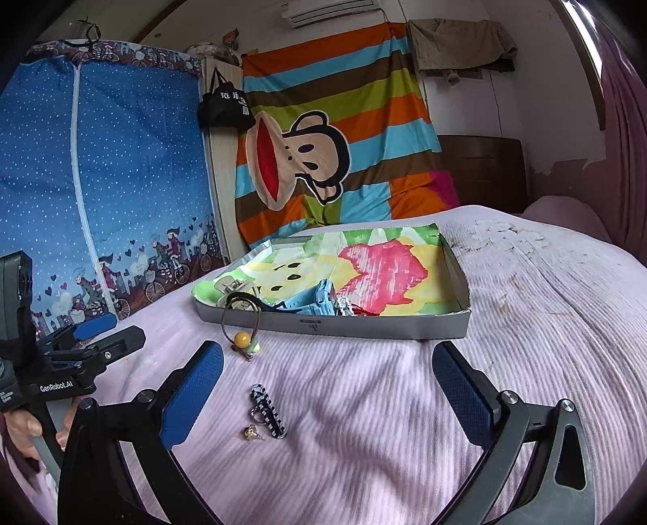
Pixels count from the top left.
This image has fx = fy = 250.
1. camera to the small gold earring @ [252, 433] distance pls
~6.5 inches
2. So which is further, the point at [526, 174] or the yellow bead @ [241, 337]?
The point at [526, 174]
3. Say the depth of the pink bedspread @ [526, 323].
~7.1 inches
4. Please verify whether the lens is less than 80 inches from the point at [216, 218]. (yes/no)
Yes
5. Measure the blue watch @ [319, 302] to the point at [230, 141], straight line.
~59.6 inches
